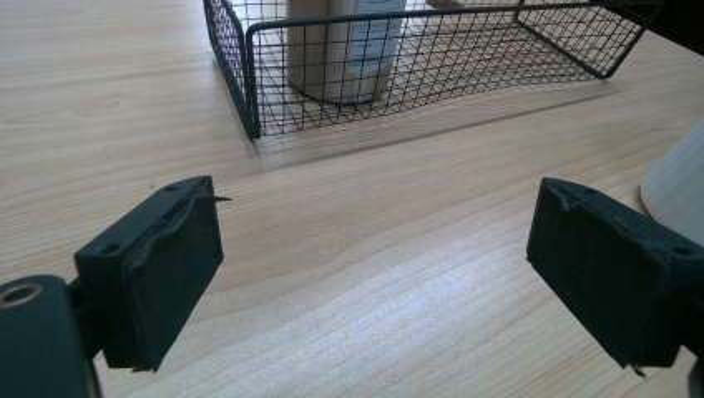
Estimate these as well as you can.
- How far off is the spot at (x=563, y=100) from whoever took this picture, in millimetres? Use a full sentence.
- The z-distance from the camera to the spot at (x=563, y=100) is 334 mm.
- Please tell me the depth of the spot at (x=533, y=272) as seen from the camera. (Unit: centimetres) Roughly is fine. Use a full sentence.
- The spot at (x=533, y=272) lies at roughly 20 cm from the camera.
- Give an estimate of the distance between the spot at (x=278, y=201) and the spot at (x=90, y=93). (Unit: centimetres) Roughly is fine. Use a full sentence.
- Measured in 3D, the distance from the spot at (x=278, y=201) to the spot at (x=90, y=93) is 18 cm.
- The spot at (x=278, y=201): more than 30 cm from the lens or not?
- Nope
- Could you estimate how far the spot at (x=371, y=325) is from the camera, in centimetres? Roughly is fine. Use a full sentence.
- The camera sees the spot at (x=371, y=325) at a depth of 17 cm.
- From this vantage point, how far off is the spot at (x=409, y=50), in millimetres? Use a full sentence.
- From the viewpoint of this photo, the spot at (x=409, y=50) is 361 mm away.
